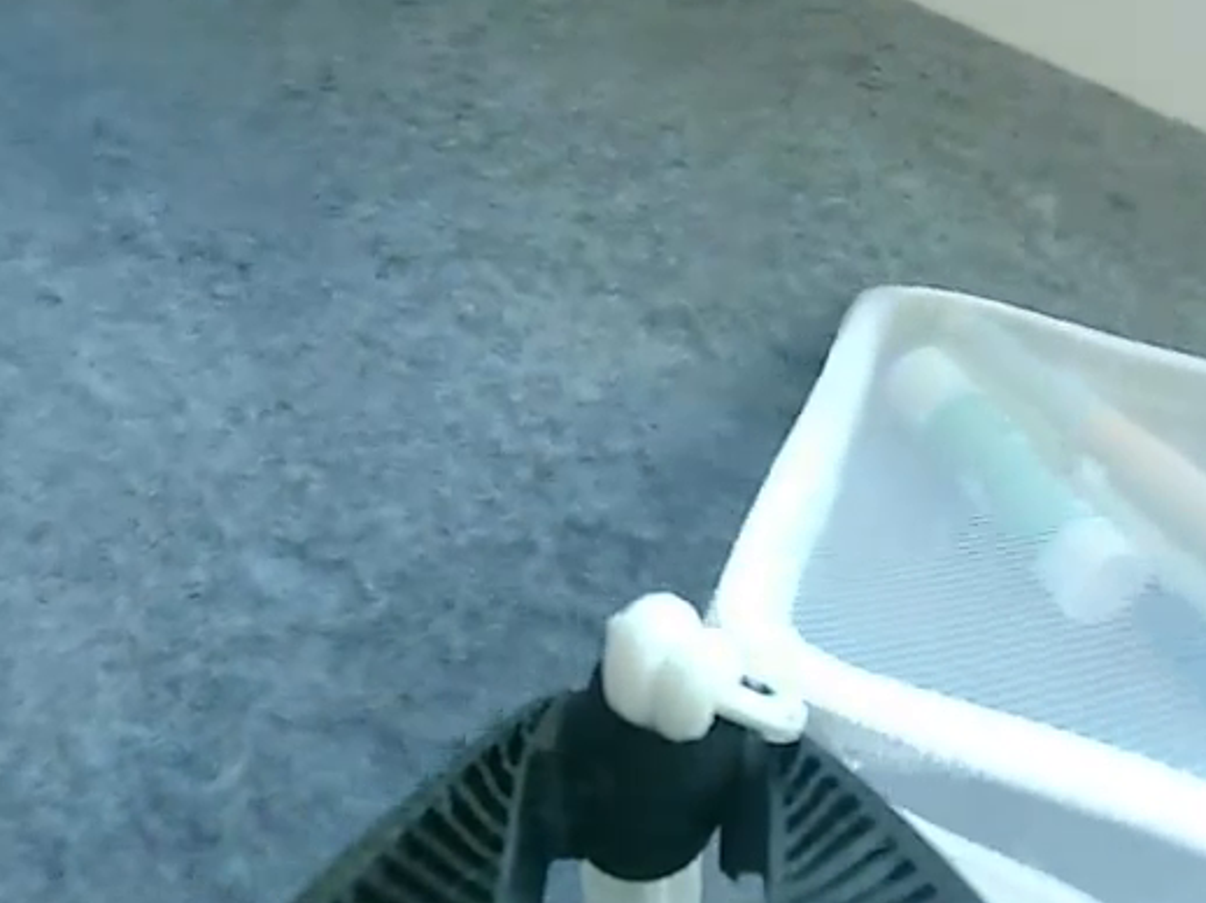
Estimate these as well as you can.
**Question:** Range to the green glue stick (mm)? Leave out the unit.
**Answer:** 256

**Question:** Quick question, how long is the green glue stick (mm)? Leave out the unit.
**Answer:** 89

